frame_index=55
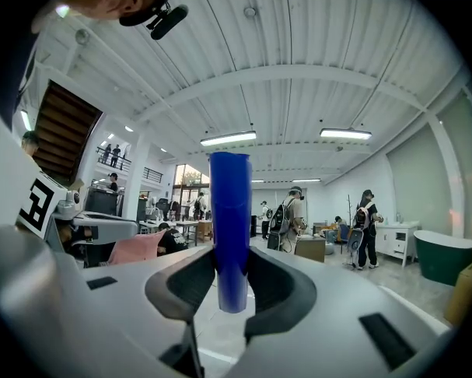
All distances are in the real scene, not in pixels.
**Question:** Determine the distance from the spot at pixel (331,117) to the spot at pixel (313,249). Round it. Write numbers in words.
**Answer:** two hundred forty-one centimetres

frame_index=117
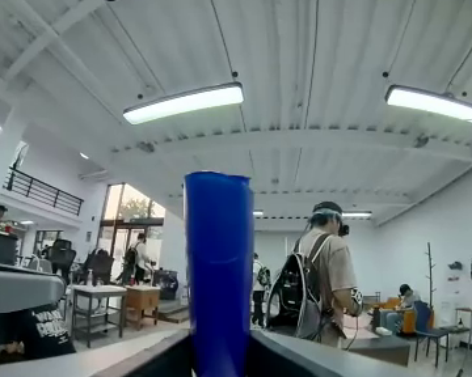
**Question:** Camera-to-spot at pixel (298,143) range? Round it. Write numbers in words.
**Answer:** two hundred forty-two centimetres

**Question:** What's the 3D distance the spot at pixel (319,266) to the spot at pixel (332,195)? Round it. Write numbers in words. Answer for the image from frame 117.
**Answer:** three hundred forty-nine centimetres

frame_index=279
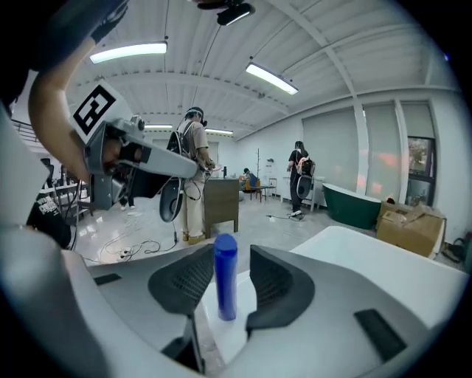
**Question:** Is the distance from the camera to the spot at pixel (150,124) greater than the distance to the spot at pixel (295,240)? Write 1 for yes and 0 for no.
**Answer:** 1

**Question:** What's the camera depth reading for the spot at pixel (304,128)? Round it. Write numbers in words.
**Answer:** two hundred seventy-nine centimetres

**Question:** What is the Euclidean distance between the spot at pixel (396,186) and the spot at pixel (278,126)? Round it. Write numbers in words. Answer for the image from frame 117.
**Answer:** two hundred ninety-three centimetres

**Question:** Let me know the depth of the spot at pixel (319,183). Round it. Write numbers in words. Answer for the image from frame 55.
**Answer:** four hundred seventy-five centimetres

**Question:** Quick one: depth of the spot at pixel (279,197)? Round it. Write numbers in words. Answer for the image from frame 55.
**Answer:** five hundred two centimetres

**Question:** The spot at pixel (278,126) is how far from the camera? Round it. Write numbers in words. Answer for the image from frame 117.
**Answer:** two hundred forty-eight centimetres

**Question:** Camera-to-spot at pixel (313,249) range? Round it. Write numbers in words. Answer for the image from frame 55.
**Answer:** one hundred forty-seven centimetres

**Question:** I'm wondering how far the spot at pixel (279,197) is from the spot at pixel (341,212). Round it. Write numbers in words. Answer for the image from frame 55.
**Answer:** two hundred sixty-eight centimetres

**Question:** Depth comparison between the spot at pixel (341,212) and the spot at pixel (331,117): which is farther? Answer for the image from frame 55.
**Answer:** the spot at pixel (341,212)

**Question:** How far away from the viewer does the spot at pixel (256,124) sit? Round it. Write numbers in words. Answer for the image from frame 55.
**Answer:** two hundred twenty-five centimetres

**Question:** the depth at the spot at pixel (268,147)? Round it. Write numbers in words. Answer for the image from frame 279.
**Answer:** four hundred four centimetres

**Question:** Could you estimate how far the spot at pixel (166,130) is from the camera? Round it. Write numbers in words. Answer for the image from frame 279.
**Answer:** four hundred sixteen centimetres

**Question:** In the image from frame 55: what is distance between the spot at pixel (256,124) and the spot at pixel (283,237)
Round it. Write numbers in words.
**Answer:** two hundred sixteen centimetres

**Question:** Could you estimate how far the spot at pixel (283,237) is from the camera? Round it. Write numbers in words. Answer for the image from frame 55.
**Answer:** one hundred fifty-five centimetres

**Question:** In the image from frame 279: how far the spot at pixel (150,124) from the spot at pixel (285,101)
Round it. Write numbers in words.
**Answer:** four hundred forty-eight centimetres

